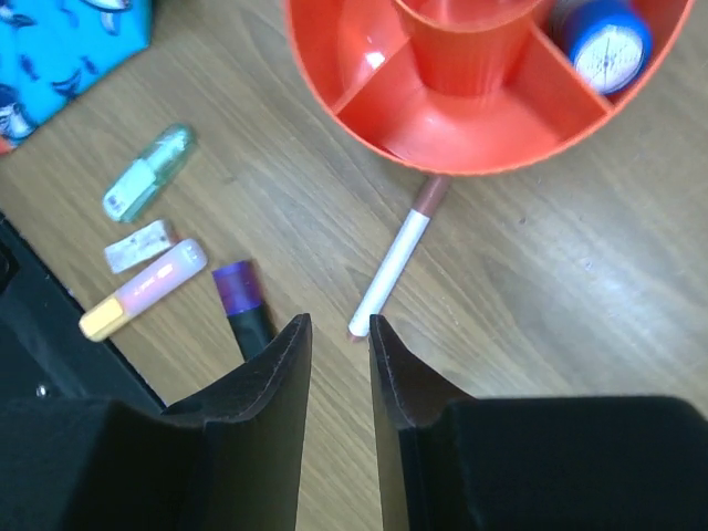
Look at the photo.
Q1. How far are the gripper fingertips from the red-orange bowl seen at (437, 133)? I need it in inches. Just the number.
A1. 5.5

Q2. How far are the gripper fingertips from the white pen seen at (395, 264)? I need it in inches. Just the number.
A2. 5.0

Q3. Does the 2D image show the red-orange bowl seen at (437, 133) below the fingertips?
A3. no

